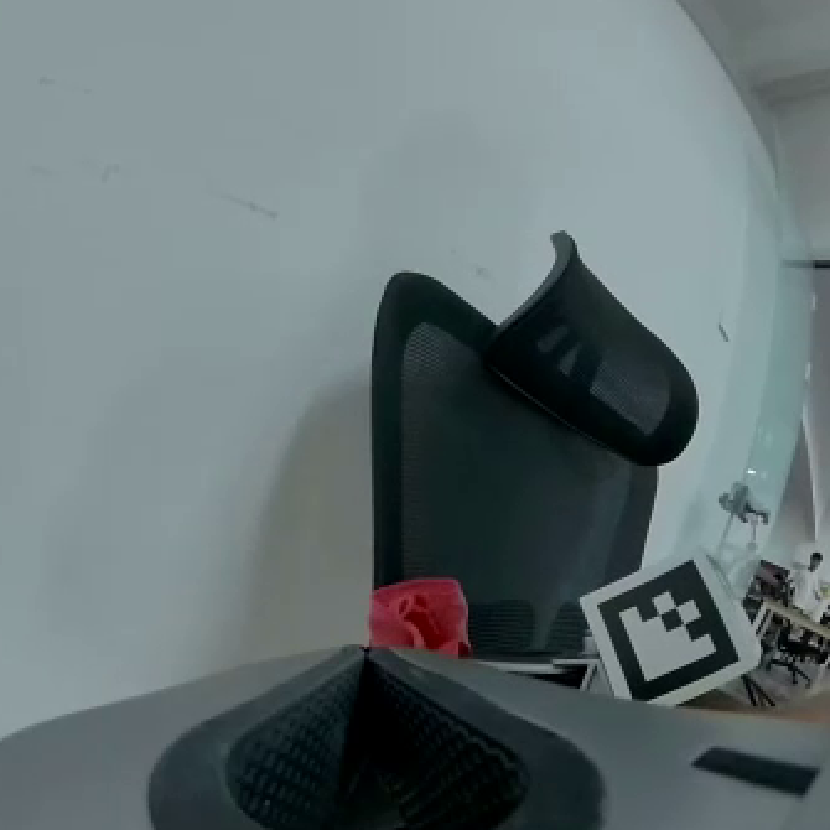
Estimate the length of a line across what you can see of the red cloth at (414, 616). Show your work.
True size: about 6.8 cm
Edges: (370, 616), (467, 616)
Apparent size = 467 - 370 = 97 px
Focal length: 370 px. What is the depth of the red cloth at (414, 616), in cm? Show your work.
Depth = focal length * true size / apparent size = 370 * 6.8 / 97 = 25.9 cm
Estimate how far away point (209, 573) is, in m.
0.379
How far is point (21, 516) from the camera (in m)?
0.296
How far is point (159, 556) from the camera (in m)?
0.357
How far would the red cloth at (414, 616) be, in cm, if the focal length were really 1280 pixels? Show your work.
Depth = focal length * true size / apparent size = 1280 * 6.8 / 97 = 89.7 cm
